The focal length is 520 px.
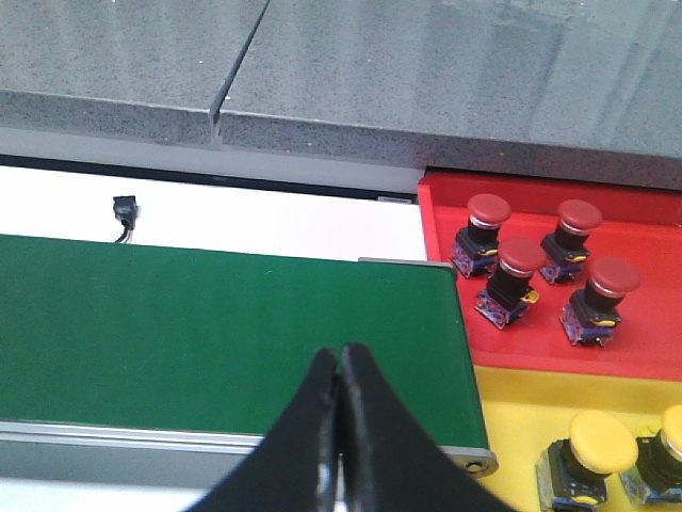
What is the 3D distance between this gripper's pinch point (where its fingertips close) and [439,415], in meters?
0.22

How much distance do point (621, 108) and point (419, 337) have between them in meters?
0.41

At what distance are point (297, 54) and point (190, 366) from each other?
1.428 feet

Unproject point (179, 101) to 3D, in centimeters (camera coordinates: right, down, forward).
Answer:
(-15.7, -14.1, 52.3)

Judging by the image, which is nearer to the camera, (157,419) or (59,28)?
(157,419)

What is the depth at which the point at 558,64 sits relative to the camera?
680mm

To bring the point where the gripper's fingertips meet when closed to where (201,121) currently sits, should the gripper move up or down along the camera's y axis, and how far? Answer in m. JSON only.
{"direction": "up", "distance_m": 0.153}

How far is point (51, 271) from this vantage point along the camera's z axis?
37.6 centimetres

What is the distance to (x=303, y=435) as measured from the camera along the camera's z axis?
3.07 inches

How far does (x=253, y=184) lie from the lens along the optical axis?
59.0 cm

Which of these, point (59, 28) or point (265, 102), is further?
point (59, 28)

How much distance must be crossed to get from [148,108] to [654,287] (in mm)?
522

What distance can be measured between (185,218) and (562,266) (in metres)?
0.37

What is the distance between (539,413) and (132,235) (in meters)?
0.40

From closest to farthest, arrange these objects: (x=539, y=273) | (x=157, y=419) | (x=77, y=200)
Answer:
(x=157, y=419) → (x=539, y=273) → (x=77, y=200)

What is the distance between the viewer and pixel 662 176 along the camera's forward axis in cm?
54.0

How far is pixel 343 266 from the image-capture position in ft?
1.33

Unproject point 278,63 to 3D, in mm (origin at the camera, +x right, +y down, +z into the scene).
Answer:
(-69, -209, 613)

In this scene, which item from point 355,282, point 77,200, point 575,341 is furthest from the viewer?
point 77,200

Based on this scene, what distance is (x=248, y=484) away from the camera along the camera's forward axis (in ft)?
0.21

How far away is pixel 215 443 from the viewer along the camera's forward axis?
11.77 inches

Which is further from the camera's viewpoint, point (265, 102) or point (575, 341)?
point (265, 102)

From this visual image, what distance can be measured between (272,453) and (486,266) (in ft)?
1.48

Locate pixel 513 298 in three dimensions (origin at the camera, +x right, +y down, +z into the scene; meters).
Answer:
(0.145, 0.045, 0.437)

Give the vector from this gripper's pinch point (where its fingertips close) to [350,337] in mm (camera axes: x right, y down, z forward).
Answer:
(5, 32, 240)

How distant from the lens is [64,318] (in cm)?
34.8

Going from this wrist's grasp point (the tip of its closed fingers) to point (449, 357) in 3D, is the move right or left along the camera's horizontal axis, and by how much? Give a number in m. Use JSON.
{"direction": "right", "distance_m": 0.071}
